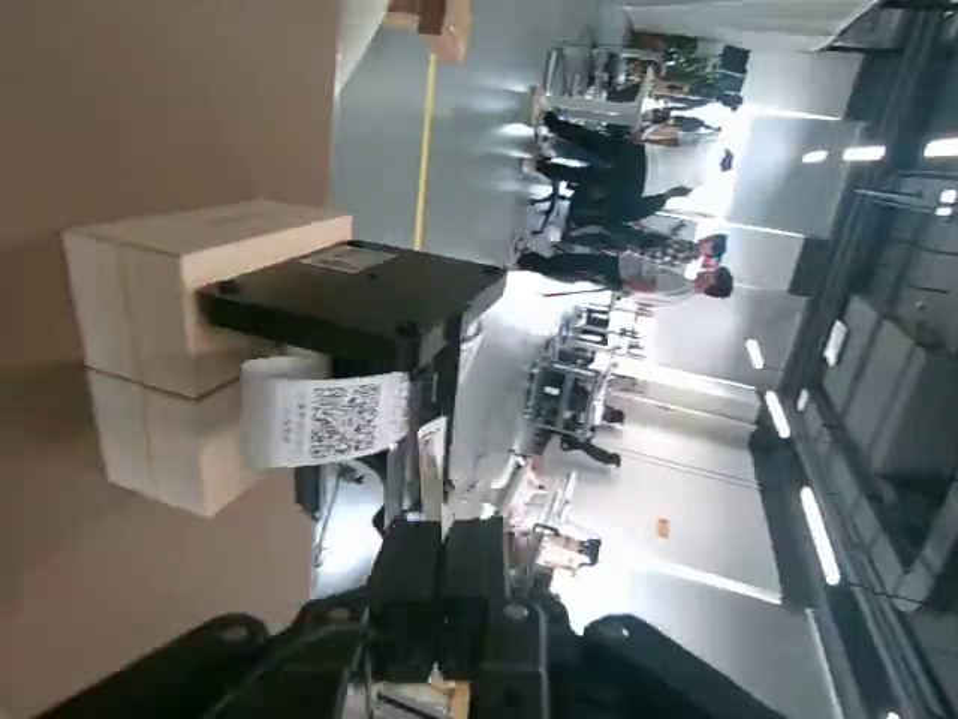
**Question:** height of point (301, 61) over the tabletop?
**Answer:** 0 millimetres

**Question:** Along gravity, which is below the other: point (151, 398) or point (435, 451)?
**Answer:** point (151, 398)

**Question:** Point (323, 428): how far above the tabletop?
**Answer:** 210 millimetres

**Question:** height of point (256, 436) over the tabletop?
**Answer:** 178 millimetres

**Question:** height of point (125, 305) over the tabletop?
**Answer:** 47 millimetres

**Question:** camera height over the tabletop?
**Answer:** 377 millimetres

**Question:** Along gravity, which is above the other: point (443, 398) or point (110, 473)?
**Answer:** point (443, 398)

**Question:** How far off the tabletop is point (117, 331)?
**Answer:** 36 millimetres

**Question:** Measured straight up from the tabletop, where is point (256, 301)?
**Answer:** 138 millimetres

